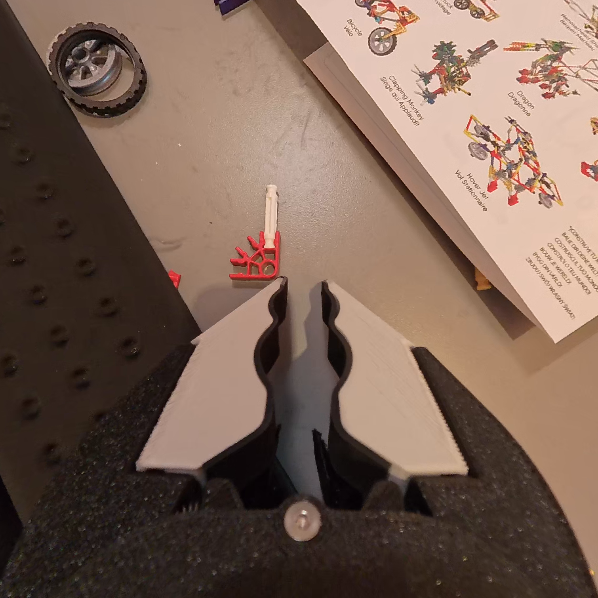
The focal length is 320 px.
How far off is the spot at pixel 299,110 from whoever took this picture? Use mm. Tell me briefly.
Approximately 177 mm.
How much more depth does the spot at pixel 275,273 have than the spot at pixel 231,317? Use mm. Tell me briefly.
Just about 48 mm.
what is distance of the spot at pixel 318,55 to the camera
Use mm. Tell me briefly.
Approximately 181 mm.
